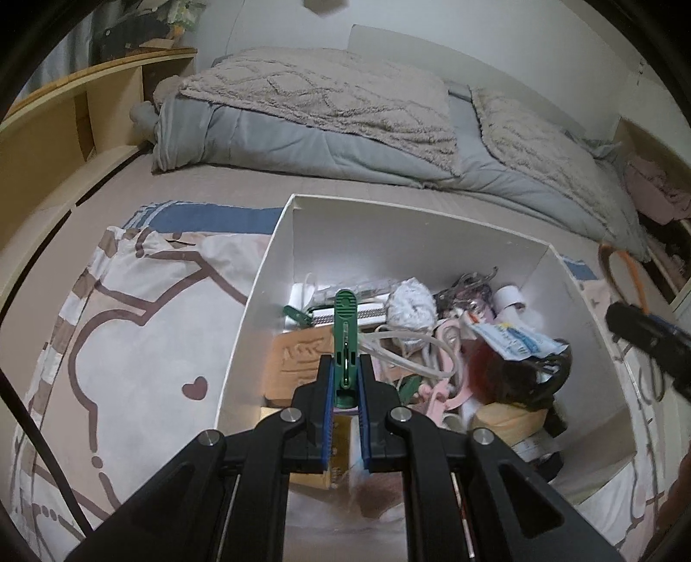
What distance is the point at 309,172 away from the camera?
1.695ft

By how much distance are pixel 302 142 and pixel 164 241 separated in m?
0.358

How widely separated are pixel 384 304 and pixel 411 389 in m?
0.085

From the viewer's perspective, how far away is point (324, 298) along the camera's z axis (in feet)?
0.819

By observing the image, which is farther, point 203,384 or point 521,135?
point 521,135

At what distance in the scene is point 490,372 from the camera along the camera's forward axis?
190 millimetres

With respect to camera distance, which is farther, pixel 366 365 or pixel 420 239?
pixel 420 239

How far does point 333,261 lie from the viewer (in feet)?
0.927

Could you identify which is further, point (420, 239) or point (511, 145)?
point (511, 145)

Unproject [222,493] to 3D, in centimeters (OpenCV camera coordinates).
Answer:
(-3.2, 5.2, 5.1)

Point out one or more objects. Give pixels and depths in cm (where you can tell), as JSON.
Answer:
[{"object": "white cable", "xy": [406, 346]}, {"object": "green clothespin", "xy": [344, 341], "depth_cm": 11.5}]

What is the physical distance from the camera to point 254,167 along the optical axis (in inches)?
19.83

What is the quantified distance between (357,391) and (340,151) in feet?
1.760

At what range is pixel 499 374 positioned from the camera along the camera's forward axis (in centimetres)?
18.3

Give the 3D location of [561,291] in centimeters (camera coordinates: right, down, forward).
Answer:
(25.1, -0.5, 22.7)

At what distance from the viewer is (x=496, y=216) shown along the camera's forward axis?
0.549 meters

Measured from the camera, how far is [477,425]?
169mm

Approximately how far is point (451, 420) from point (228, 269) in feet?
0.893
